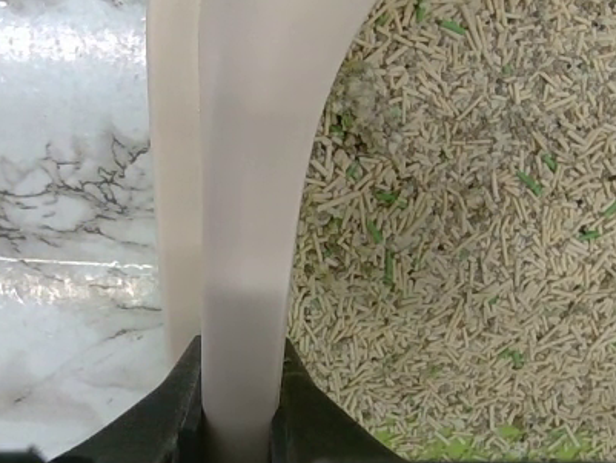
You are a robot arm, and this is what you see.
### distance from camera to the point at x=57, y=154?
22.1 centimetres

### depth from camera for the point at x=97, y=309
23.4 centimetres

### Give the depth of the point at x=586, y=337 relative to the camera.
24.4 centimetres

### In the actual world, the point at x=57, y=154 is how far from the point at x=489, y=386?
19.4 centimetres

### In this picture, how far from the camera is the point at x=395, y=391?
24.8 centimetres

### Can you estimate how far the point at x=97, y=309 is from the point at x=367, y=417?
12.0 centimetres

